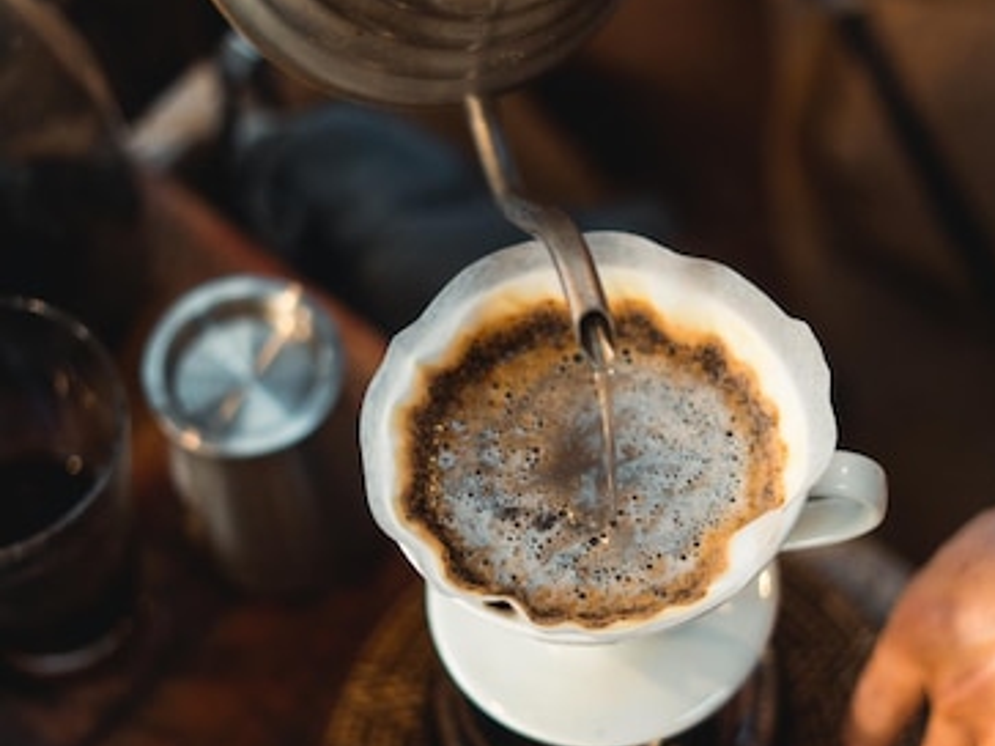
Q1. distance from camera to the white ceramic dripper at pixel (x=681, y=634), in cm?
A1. Approximately 76.4 cm.

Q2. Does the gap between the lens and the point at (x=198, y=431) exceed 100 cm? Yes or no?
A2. No.

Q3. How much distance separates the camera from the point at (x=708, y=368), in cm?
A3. I'd say 75.9 cm.

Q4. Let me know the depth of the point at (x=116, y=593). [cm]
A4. Maybe 85.3 cm.

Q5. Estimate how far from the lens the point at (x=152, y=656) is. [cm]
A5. About 87.0 cm.

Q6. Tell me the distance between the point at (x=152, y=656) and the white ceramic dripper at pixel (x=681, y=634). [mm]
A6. About 197 mm apart.

